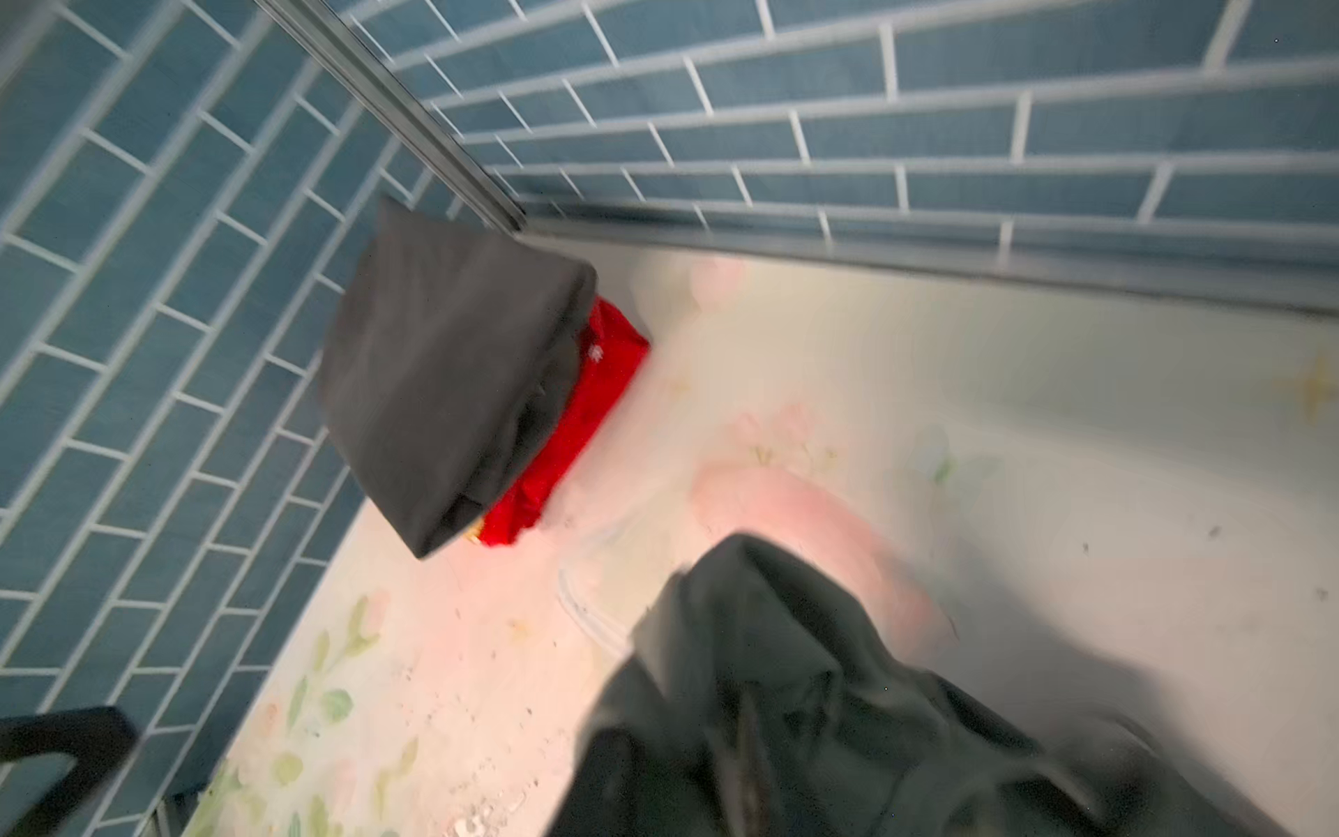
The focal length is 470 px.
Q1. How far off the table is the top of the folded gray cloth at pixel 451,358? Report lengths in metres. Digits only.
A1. 0.129

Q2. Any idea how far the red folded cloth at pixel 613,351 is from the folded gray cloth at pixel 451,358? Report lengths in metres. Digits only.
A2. 0.119

